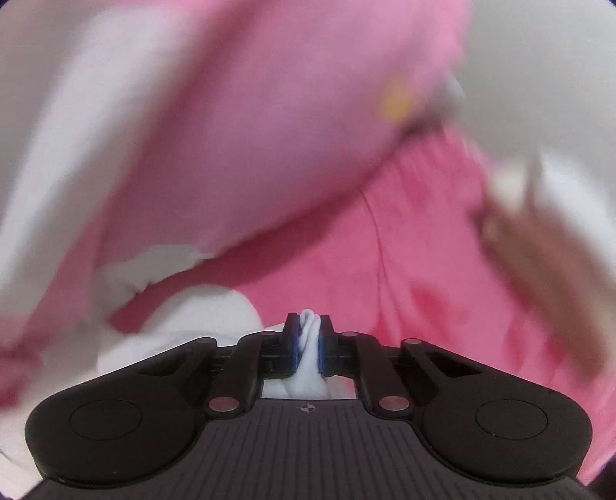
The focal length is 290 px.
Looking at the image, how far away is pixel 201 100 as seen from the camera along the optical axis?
0.309ft

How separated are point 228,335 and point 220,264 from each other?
5.4 cm

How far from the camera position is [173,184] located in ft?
0.374

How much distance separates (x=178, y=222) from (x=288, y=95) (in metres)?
0.080

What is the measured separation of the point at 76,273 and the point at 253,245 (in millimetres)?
138

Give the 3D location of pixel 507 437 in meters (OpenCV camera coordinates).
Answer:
(0.044, 0.041, 0.043)

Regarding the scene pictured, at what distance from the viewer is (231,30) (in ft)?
0.262

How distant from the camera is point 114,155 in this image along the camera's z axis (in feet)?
0.253

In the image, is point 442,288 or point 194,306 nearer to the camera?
point 194,306

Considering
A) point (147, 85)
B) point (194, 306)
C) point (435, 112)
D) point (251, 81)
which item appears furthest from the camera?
point (435, 112)

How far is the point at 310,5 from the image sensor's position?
0.314ft

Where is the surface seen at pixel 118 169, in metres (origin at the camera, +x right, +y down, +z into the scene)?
(-0.067, -0.029, 0.082)

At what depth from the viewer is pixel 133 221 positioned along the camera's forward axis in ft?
0.371

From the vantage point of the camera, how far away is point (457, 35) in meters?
0.292

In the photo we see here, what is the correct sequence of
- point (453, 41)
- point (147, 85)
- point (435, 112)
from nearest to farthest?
1. point (147, 85)
2. point (453, 41)
3. point (435, 112)

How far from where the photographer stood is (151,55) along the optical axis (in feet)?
0.216

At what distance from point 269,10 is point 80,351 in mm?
219

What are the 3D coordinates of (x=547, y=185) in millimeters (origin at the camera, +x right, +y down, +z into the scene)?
(237, -67, 210)

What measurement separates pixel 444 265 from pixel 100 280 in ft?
0.927

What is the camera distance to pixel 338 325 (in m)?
0.203

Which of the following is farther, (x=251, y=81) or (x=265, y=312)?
(x=265, y=312)

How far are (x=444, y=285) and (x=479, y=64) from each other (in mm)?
1250

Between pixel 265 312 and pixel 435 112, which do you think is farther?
pixel 435 112
